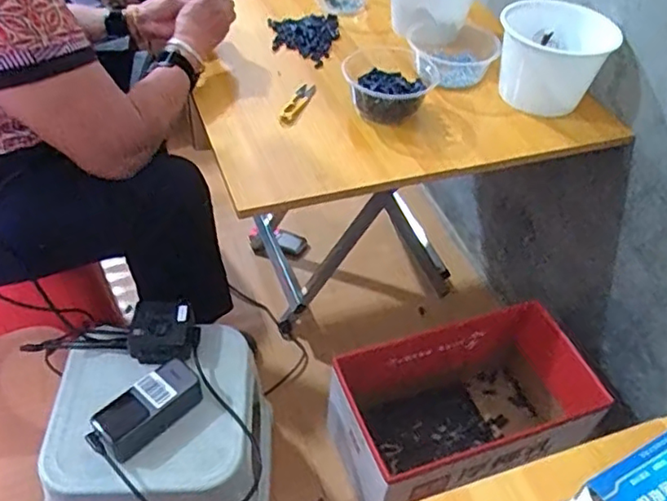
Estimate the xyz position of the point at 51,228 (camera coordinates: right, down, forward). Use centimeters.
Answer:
(-39.8, -3.1, 86.7)

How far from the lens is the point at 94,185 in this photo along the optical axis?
85.4 centimetres

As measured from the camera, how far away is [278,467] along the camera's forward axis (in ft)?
3.35

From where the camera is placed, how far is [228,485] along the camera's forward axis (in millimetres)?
766

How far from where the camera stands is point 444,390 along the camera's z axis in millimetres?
1085

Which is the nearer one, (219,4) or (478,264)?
(219,4)

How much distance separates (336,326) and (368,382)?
270 mm

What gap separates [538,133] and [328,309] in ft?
1.88

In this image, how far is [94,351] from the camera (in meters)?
0.88

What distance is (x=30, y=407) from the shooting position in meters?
1.11

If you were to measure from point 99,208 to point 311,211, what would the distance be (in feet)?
1.91

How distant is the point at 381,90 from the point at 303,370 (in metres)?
0.58

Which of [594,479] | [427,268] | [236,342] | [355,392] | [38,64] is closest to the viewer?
[594,479]

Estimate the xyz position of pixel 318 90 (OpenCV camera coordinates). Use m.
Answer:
(-0.024, -0.254, 0.972)

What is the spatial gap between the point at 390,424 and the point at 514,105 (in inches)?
22.79

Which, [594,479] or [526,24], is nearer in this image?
[594,479]

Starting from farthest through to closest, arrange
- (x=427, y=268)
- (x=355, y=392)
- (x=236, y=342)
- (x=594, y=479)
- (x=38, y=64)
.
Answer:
1. (x=427, y=268)
2. (x=355, y=392)
3. (x=236, y=342)
4. (x=38, y=64)
5. (x=594, y=479)

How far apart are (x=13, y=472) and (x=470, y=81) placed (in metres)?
0.99

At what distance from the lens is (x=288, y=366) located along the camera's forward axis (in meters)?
1.19

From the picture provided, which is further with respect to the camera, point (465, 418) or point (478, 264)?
point (478, 264)

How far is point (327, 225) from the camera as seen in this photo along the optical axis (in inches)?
54.61

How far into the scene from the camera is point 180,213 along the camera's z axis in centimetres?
91.0

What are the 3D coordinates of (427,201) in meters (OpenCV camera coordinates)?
(0.231, -0.119, 1.504)
